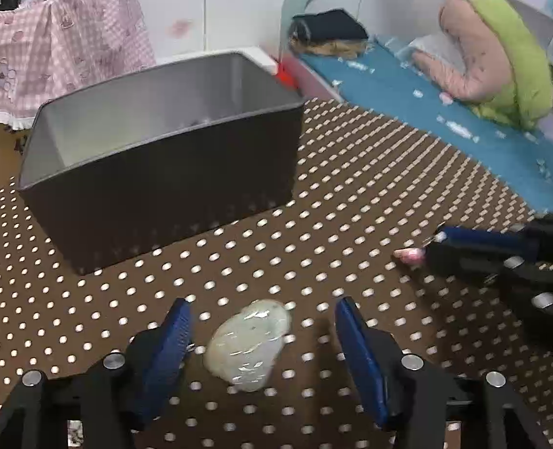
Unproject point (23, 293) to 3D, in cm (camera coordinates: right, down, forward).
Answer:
(-15.2, 4.2, 13.0)

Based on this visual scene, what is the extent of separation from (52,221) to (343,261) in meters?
0.152

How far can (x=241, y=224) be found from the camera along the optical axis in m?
0.177

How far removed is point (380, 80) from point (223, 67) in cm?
110.1

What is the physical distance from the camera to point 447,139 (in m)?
0.835

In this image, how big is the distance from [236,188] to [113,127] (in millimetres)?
109

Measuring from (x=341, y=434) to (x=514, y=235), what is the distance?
0.126m

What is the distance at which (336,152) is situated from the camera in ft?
0.759

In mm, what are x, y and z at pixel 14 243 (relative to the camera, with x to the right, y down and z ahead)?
(-182, 13, 151)

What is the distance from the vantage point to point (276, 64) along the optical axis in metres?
1.158

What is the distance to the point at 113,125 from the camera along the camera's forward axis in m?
0.182

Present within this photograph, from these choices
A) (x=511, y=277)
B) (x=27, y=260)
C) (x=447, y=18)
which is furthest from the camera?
(x=447, y=18)

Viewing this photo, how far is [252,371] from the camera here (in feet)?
0.382

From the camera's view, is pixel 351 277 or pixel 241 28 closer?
pixel 351 277

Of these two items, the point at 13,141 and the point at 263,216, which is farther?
the point at 13,141

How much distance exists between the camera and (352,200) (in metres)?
0.199

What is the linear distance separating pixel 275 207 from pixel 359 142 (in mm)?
107

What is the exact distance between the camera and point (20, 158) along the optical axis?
652 mm

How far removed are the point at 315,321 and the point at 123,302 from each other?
0.321 feet

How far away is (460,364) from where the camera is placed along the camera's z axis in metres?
0.126

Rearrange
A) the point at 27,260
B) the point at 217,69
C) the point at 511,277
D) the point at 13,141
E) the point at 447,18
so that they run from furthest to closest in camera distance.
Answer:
the point at 447,18
the point at 13,141
the point at 217,69
the point at 27,260
the point at 511,277

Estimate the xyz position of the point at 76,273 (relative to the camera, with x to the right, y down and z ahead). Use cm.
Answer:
(-11.5, 2.8, 14.5)
